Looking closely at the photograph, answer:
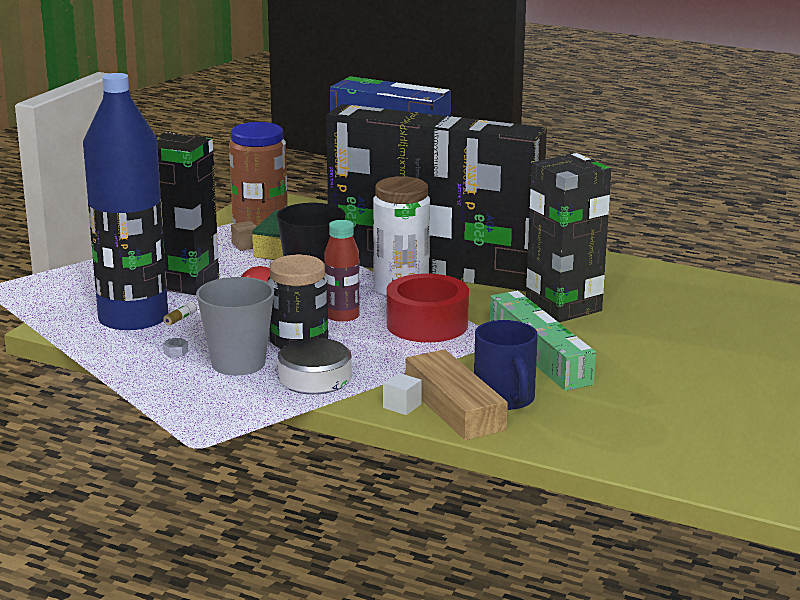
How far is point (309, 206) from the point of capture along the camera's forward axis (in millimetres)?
1963

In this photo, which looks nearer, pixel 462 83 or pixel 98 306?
pixel 98 306

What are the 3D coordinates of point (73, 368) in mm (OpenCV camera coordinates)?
(-396, 83, 1807)

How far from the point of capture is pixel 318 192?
14.598 ft

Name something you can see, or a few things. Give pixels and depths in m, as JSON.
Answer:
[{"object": "block", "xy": [402, 393], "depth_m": 1.643}, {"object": "bottle", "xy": [125, 212], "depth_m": 1.785}]

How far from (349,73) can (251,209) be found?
100.10 inches

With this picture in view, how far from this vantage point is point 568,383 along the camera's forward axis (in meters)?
1.702

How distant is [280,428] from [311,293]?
1.401m

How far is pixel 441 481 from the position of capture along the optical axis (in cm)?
293.1

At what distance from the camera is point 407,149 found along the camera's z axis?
1944 millimetres

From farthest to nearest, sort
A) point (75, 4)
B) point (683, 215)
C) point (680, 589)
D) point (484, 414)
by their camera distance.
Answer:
point (75, 4) → point (683, 215) → point (680, 589) → point (484, 414)

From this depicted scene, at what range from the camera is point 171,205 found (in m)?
1.904

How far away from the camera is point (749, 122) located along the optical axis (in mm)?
5110

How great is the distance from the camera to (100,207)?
70.38 inches

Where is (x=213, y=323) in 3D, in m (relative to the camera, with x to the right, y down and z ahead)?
(-0.213, 0.027, 1.704)

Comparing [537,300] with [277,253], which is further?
[277,253]

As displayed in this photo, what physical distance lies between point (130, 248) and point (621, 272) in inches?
26.18

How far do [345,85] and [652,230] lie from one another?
2198 millimetres
